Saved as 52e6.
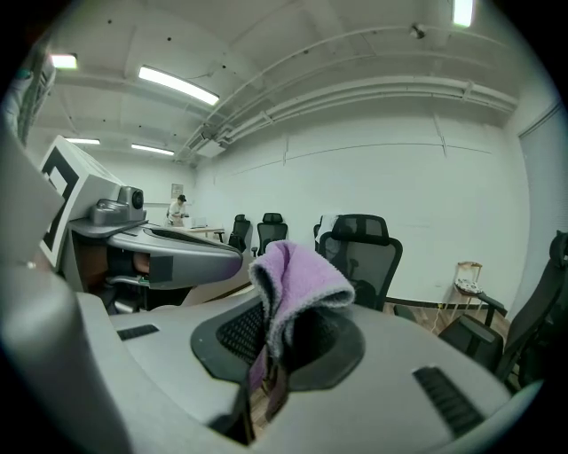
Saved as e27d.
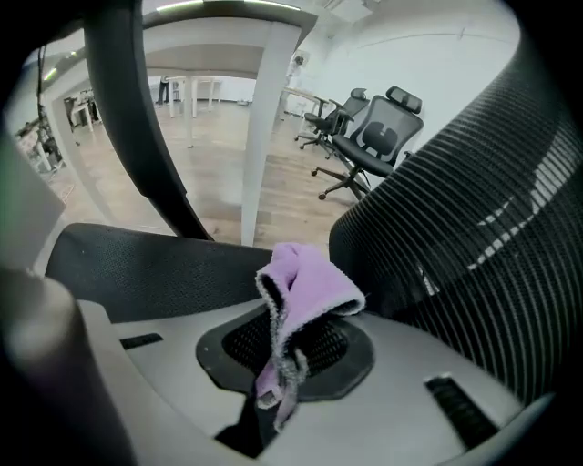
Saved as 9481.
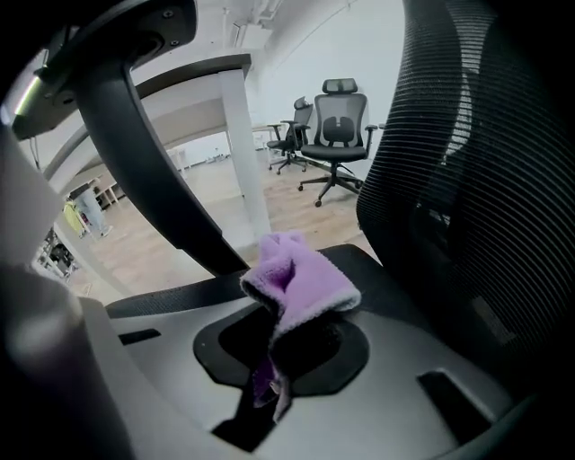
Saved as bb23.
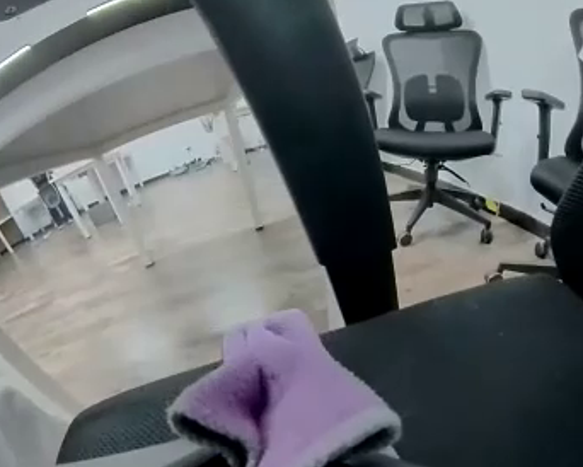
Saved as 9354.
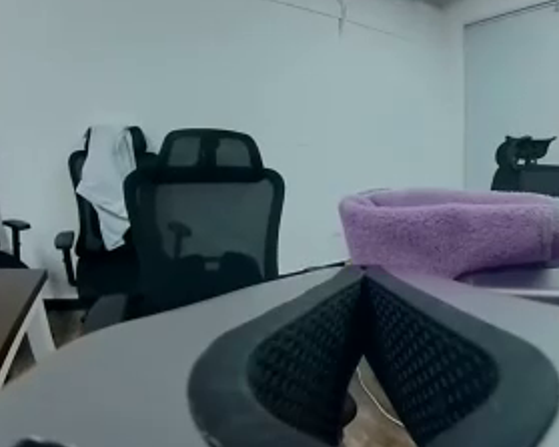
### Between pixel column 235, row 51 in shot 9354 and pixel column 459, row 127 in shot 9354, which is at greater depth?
pixel column 459, row 127 in shot 9354

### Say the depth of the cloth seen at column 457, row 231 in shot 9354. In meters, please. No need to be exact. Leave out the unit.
0.1

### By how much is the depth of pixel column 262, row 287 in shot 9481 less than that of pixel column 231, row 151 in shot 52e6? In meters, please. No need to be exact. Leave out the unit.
3.1

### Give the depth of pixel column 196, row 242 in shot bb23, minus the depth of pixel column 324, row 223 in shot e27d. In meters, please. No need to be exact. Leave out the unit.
0.6

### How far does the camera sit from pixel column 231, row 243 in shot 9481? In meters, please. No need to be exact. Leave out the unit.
0.9

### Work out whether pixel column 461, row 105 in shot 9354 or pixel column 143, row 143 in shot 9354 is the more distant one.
pixel column 461, row 105 in shot 9354

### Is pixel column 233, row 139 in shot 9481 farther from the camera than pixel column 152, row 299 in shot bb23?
No.

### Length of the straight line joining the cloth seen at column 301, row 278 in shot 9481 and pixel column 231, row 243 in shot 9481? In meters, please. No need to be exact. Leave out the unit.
0.9

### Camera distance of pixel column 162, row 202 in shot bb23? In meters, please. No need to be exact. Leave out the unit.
2.7

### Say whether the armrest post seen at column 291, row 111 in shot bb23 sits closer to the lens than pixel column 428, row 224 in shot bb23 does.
Yes.

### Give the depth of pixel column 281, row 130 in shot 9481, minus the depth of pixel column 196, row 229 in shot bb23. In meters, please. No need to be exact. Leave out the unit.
0.3

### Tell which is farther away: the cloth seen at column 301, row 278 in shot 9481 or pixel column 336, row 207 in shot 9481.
pixel column 336, row 207 in shot 9481

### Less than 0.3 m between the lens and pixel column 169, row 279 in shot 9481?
No.

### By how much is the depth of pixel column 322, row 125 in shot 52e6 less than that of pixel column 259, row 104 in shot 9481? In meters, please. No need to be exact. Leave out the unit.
1.5

